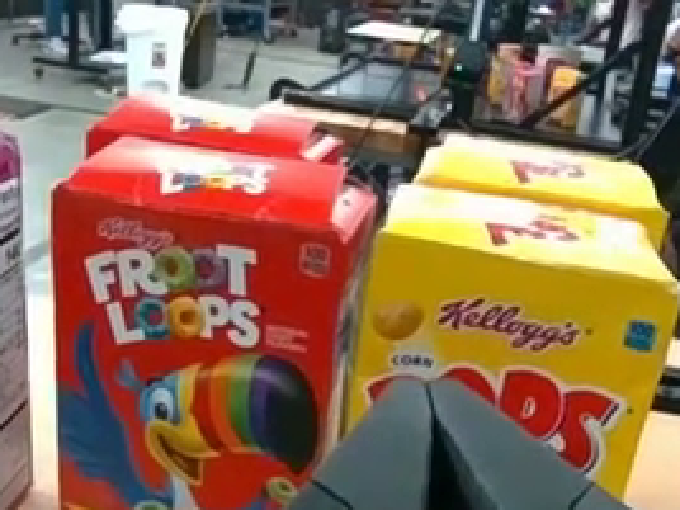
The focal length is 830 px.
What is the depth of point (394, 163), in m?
1.653
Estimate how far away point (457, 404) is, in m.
0.095
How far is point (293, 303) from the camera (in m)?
0.196
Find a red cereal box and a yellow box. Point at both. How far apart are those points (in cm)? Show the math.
Red cereal box: at (163, 117), depth ≈ 26.1 cm
Yellow box: at (523, 290), depth ≈ 19.4 cm
Difference across the image ≈ 11.4 cm
Depth difference = 26.1 - 19.4 = 6.7 cm
Distance = √(difference across the image² + depth difference²) = √(11.4² + 6.7²) = 13.2 cm
